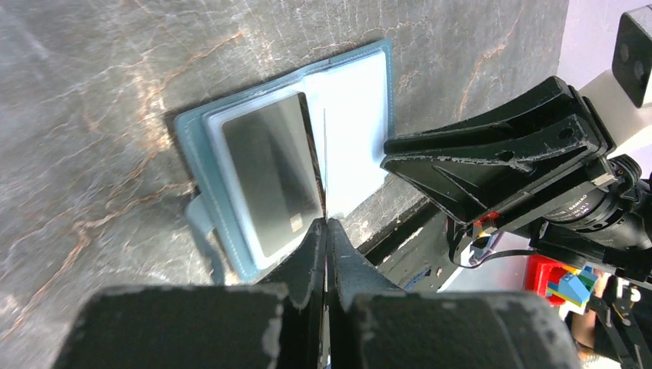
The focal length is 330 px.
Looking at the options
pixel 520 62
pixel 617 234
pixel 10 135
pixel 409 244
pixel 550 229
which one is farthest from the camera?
pixel 520 62

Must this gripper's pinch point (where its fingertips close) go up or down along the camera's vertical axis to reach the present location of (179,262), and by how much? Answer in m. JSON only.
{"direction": "down", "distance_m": 0.021}

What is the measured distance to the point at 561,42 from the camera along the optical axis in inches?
21.55

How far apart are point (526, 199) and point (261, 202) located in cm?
17.4

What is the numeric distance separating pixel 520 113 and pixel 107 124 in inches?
9.14

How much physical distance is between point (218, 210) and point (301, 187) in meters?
0.051

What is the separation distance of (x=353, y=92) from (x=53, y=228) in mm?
170

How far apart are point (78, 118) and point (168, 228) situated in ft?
0.202

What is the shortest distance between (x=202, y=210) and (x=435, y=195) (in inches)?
6.40

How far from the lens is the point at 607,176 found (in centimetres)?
18.2

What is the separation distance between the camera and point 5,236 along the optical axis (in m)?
0.122

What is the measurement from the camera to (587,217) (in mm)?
227

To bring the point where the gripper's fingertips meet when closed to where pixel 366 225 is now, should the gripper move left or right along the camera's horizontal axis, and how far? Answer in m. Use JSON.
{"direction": "right", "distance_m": 0.031}

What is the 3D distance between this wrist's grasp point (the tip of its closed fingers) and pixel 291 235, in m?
0.065

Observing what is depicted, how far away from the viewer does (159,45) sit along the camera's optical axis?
140mm

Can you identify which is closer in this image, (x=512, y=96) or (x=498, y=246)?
(x=512, y=96)

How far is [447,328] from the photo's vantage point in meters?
0.031

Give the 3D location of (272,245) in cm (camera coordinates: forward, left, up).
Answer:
(20.0, 3.5, -3.6)

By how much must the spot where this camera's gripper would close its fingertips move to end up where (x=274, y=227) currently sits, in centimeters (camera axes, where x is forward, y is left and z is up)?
(4.8, 3.1, -0.6)

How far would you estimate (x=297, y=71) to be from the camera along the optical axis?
18.9cm

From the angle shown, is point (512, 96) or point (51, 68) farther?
point (512, 96)

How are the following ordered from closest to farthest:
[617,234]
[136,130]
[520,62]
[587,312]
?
[136,130], [617,234], [520,62], [587,312]

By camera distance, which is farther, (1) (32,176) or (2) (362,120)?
(2) (362,120)

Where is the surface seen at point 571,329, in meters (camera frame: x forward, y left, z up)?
(1.407, -1.025, -0.612)

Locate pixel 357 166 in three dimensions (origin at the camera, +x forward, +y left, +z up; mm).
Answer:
(238, -18, 14)

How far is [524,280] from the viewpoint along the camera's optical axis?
75.9cm

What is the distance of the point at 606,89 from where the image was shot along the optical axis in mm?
209
